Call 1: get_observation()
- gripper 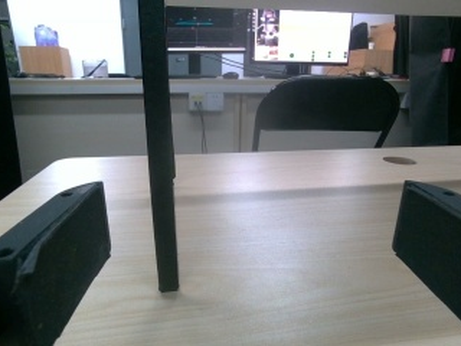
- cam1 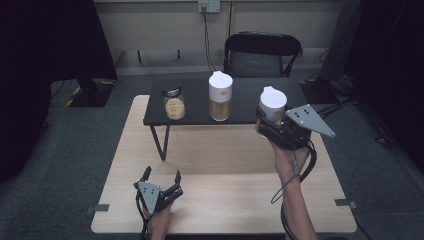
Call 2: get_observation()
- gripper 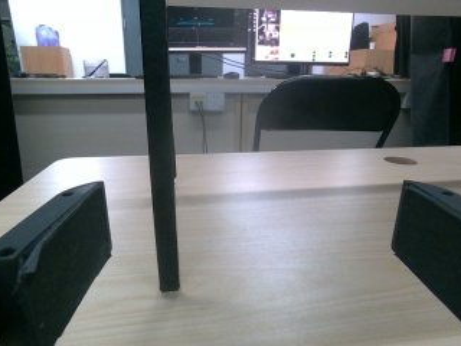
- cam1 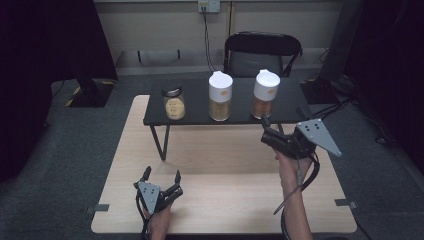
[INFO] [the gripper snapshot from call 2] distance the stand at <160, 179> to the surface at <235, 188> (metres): 0.22
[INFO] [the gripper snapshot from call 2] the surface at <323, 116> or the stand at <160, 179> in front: stand at <160, 179>
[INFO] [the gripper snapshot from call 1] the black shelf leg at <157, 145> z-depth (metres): 0.17
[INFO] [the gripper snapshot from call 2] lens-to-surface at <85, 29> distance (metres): 3.98
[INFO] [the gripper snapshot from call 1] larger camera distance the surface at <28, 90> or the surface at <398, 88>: surface at <398, 88>
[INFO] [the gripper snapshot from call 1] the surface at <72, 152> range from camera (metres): 1.48
